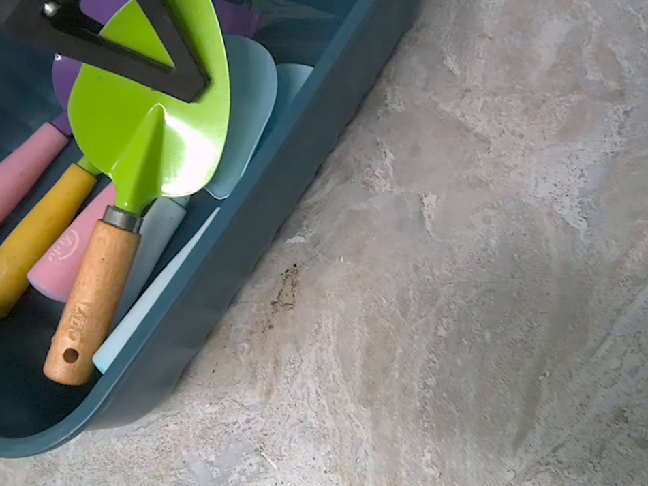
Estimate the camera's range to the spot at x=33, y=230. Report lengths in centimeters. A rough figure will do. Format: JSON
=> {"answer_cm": 30}
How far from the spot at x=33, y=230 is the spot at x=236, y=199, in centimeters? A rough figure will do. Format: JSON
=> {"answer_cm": 17}
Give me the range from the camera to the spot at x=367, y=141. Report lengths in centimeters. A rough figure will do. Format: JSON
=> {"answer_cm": 28}
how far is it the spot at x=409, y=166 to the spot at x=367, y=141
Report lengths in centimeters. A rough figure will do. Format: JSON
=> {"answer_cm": 3}
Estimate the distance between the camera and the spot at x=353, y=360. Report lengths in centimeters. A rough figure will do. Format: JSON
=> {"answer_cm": 24}
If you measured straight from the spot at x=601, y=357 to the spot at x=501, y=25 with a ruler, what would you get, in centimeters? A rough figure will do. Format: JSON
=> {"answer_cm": 19}
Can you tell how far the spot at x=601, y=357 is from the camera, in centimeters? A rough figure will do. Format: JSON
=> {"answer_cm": 21}
